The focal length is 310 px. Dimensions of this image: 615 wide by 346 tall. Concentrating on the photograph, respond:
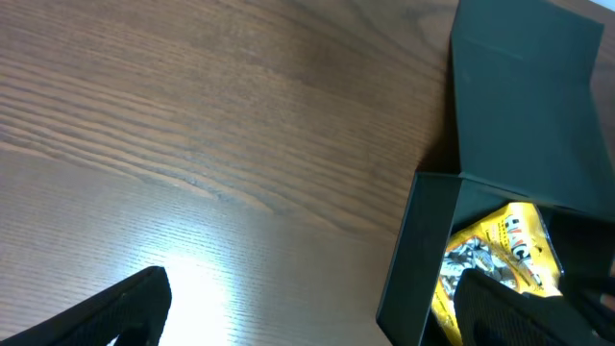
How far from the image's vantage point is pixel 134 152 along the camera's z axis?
1.013 ft

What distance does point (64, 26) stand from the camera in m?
0.292

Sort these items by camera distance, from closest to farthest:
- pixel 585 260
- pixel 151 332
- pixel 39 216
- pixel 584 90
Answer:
1. pixel 151 332
2. pixel 39 216
3. pixel 585 260
4. pixel 584 90

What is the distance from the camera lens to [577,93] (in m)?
0.379

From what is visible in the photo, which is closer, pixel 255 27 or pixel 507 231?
pixel 255 27

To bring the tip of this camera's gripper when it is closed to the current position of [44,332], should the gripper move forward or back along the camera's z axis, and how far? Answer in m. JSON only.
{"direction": "back", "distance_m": 0.038}

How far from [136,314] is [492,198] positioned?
40.1cm

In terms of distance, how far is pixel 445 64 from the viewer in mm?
360

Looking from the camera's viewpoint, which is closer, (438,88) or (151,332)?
(151,332)

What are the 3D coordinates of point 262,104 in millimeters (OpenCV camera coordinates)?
(-49, -72, 327)

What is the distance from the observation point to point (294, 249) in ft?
1.124

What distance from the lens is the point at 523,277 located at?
0.333 meters

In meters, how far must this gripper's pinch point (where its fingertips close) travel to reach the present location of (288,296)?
0.271

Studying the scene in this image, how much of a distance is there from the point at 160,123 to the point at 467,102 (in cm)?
31.1

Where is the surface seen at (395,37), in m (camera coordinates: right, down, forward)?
(0.096, -0.153, 0.347)

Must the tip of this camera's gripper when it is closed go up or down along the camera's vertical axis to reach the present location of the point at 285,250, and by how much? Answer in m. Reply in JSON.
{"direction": "down", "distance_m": 0.050}

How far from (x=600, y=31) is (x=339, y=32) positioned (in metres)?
0.341

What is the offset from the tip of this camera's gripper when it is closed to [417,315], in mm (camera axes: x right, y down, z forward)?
(103, 101, 199)

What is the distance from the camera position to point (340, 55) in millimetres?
338

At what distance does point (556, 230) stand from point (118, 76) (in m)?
0.526

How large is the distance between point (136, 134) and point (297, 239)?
0.645 feet

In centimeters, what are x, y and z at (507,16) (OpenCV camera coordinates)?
(23.6, -18.7, 36.8)

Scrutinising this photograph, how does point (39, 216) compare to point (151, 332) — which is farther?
point (39, 216)

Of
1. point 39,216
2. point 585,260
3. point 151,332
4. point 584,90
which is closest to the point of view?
point 151,332

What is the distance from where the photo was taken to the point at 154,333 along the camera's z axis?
3.46 inches

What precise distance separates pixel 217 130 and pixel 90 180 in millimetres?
132

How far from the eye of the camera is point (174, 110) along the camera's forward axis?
1.027 ft
